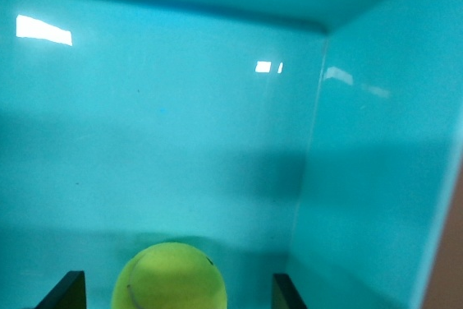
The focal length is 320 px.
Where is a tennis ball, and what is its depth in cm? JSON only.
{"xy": [169, 299], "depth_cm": 15.8}
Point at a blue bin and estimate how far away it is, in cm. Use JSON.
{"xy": [364, 172], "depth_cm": 15.7}
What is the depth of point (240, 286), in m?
0.221
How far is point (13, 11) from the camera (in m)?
0.173
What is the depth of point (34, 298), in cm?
20.6
